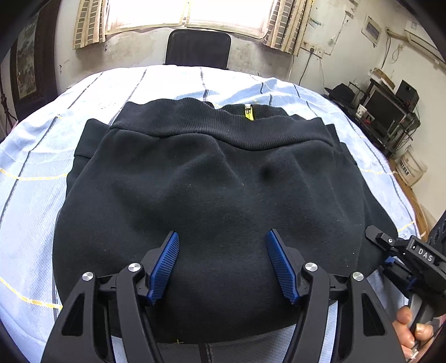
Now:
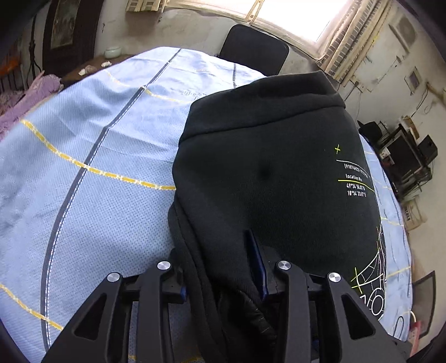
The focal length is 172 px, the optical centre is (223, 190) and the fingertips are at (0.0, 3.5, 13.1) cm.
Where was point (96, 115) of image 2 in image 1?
[26, 145]
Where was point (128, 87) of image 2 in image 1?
[48, 119]
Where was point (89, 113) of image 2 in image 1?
[22, 145]
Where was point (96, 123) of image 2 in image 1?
[25, 150]
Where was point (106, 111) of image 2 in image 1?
[32, 141]
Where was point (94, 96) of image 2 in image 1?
[24, 133]
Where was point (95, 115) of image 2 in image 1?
[26, 145]
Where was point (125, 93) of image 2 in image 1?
[45, 125]
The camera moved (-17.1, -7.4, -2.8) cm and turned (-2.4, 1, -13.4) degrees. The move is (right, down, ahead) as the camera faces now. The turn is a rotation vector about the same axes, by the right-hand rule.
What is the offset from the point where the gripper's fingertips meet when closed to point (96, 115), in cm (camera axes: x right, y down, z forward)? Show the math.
Match in image 1: (26, 145)
Lens distortion: too large to triangulate
Depth ≈ 15.3 cm
Right of the camera ≈ -15.7 cm
Down from the camera ≈ -9.1 cm
From the fingertips = (right, down, depth) − fingertips = (-15.7, -9.1, 15.3) − (0.0, 3.5, 13.1) = (-15.7, -12.6, 2.2) cm
Between the fingers? no
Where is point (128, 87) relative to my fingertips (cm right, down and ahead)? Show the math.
Match in image 1: (48, 119)
Lens distortion: too large to triangulate
Depth ≈ 20.0 cm
Right of the camera ≈ -14.7 cm
Down from the camera ≈ -15.8 cm
From the fingertips = (right, down, depth) − fingertips = (-14.7, -15.8, 20.0) − (0.0, 3.5, 13.1) = (-14.7, -19.3, 6.9) cm
Between the fingers? no
